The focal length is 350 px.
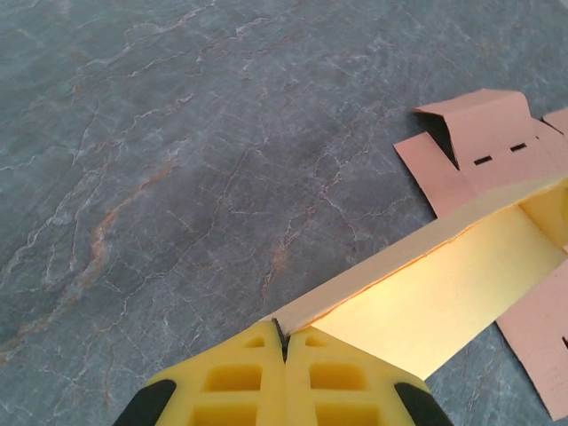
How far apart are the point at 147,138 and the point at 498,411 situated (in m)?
0.305

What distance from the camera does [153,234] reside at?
0.730 ft

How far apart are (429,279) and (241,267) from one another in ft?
0.419

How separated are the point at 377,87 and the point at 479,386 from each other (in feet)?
0.844

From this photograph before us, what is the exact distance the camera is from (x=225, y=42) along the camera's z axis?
30.1 centimetres

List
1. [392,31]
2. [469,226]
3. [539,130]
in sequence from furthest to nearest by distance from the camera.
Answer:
[392,31] → [539,130] → [469,226]

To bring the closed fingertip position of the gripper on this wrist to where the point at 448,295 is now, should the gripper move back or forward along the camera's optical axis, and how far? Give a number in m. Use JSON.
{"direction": "forward", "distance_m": 0.037}

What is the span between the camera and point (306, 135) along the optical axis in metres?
0.284

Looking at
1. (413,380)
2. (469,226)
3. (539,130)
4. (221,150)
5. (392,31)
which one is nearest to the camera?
(413,380)

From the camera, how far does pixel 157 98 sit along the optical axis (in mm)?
262

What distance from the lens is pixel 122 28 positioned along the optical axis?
279 millimetres

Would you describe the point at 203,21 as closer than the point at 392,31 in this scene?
Yes

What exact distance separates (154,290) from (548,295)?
289mm

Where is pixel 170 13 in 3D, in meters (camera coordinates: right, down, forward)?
(-0.094, -0.173, 0.299)

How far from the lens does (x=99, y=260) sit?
209 millimetres

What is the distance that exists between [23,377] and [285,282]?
15.1 centimetres

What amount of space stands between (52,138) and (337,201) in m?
0.203

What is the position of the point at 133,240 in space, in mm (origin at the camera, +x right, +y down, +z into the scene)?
(-91, 17, 218)

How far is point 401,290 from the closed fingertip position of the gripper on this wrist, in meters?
0.054

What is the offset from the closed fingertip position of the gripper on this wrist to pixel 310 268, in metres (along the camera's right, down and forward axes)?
(0.020, 0.003, 0.147)

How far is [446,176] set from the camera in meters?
0.288

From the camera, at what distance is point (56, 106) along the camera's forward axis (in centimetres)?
23.9

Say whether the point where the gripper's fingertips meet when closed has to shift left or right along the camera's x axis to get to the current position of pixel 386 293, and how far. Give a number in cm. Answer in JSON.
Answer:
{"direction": "right", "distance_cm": 3.7}

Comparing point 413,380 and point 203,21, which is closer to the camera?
point 413,380

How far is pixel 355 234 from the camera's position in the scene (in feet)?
0.850

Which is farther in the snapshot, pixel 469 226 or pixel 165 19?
pixel 165 19

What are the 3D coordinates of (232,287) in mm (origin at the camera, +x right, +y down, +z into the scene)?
(-30, 47, 222)
